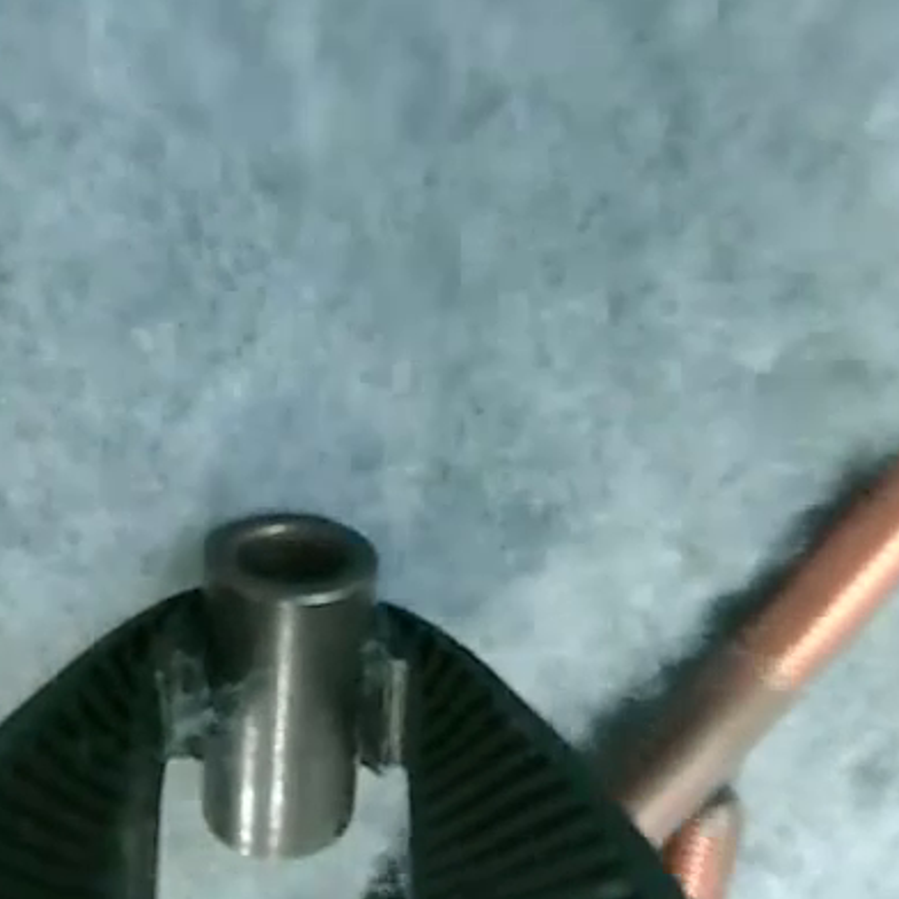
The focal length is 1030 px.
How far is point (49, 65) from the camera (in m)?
0.094
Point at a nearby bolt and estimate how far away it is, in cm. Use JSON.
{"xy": [808, 618], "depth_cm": 11.1}
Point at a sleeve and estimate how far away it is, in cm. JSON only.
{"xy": [287, 712], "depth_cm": 10.6}
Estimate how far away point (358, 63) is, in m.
0.093
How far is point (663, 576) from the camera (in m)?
0.116
